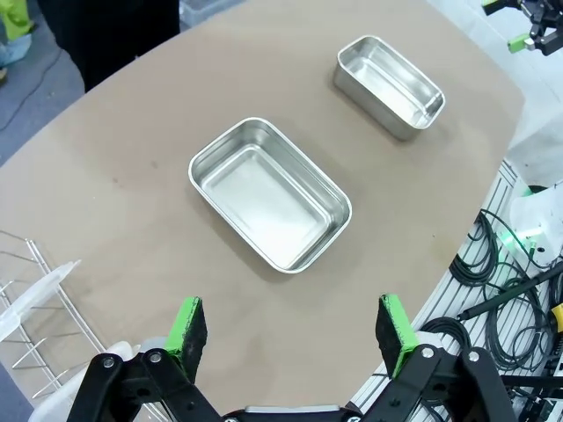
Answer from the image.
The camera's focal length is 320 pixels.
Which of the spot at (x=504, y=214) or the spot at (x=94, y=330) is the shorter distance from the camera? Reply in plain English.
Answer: Should be the spot at (x=94, y=330).
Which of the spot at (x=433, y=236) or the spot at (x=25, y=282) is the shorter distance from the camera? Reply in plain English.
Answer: Should be the spot at (x=25, y=282).
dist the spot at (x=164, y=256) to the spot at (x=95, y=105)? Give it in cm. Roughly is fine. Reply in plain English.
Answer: Close to 26 centimeters.
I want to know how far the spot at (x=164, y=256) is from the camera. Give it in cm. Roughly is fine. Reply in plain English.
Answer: The camera is 37 centimeters from the spot at (x=164, y=256).
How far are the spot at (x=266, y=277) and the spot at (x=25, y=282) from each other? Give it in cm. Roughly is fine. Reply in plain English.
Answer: About 33 centimeters.
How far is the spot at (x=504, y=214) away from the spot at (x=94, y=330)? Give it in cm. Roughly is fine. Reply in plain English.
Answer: My estimate is 89 centimeters.
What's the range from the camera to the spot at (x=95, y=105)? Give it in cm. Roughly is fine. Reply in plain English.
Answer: 41 centimeters or so.
